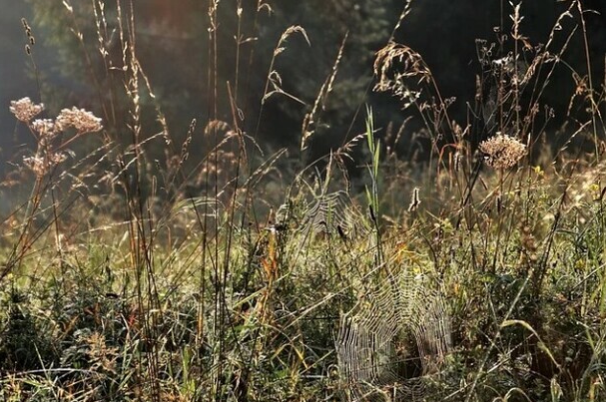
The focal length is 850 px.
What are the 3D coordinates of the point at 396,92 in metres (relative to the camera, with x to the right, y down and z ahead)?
(0.27, -0.32, 2.44)

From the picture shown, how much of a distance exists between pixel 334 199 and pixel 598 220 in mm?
873

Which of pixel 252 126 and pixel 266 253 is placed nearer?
pixel 266 253

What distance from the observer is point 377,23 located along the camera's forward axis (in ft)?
54.8

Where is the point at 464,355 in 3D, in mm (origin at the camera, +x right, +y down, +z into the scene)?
(393, 376, 2049)

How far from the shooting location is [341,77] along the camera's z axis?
16.6 metres

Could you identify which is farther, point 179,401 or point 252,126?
point 252,126

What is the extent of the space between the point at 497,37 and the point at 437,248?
69cm

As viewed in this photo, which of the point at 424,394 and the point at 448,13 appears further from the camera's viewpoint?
the point at 448,13

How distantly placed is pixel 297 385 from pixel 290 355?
0.70 feet

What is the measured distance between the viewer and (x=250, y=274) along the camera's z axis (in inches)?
99.5

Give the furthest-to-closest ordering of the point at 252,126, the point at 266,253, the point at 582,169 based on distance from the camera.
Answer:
the point at 252,126, the point at 582,169, the point at 266,253

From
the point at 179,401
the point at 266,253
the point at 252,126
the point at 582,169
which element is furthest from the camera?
the point at 252,126

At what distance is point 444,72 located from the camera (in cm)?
1957

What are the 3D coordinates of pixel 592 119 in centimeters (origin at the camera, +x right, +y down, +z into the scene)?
(88, -25, 252)

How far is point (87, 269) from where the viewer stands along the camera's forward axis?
118 inches

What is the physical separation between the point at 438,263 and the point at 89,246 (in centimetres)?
146

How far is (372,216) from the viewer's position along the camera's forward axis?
2387 millimetres

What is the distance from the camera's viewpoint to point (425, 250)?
2845 millimetres

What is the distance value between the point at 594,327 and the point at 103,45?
139 centimetres

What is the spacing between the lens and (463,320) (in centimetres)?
213

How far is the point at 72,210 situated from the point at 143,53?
1108cm

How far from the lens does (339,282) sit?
99.2 inches
